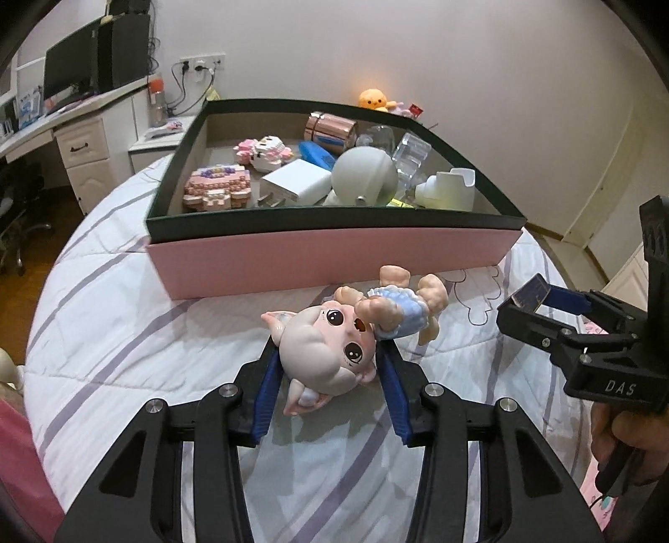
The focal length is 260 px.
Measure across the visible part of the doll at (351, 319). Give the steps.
Real size ≈ 4.4 cm
Opposite edges: (339, 287), (375, 377)
Size in the image = √((375 - 339)² + (377 - 287)²) = 97 px
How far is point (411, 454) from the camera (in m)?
0.10
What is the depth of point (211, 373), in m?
0.11
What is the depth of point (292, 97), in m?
1.08
